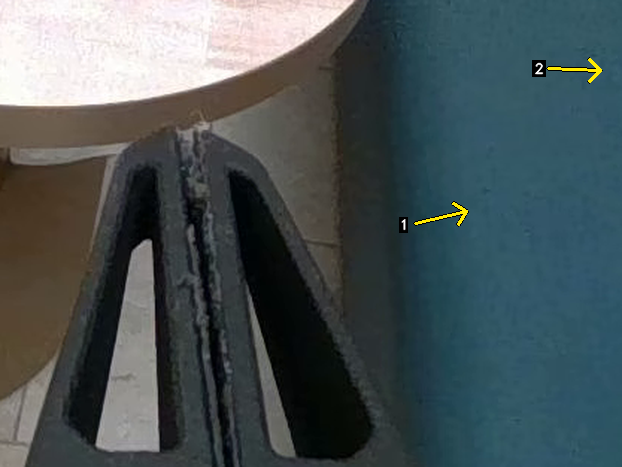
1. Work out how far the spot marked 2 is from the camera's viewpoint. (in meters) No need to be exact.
~0.86 m.
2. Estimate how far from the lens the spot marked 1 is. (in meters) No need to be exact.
~0.74 m.
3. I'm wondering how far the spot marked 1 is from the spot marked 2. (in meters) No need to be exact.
~0.21 m.
